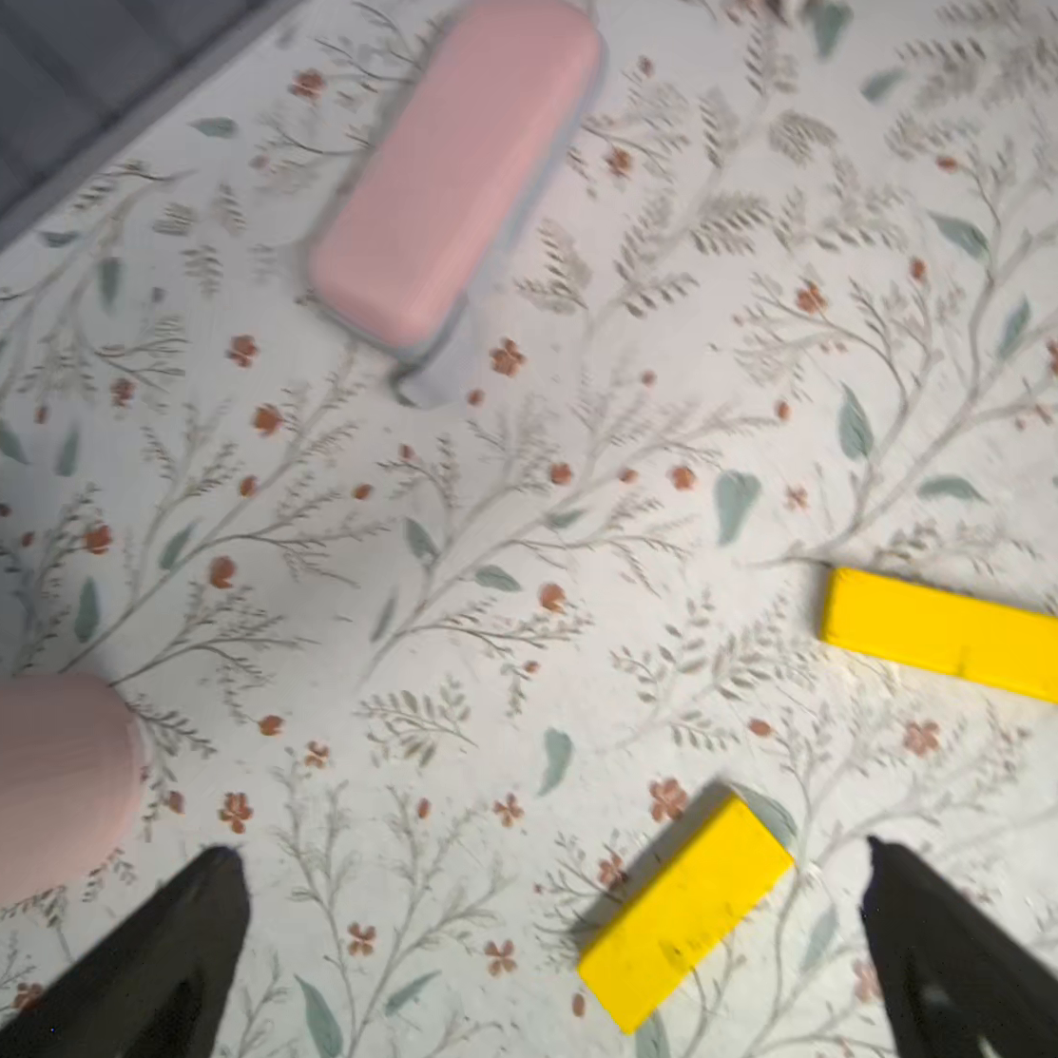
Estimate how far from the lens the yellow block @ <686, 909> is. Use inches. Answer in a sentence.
The camera is separated from the yellow block @ <686, 909> by 9.5 inches.
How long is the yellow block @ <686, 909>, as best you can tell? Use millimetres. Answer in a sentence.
The length of the yellow block @ <686, 909> is about 88 millimetres.
